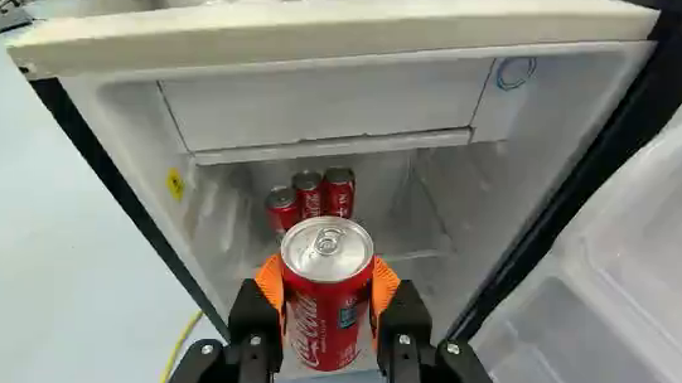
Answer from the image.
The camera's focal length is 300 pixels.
**Teleop here, how wide is the upright red can at <328, 310> so I can set the jaws?
A) 4.2 centimeters
B) 19.5 centimeters
C) 1.9 centimeters
D) 9.0 centimeters**
A

**Measure the fridge at <330, 32> to the upright red can at <328, 310>, straight line.
A) 17.0 centimeters
B) 33.2 centimeters**
A

**In this image, which is closer: the upright red can at <328, 310> or the fridge at <330, 32>?
A) the fridge
B) the upright red can**
B

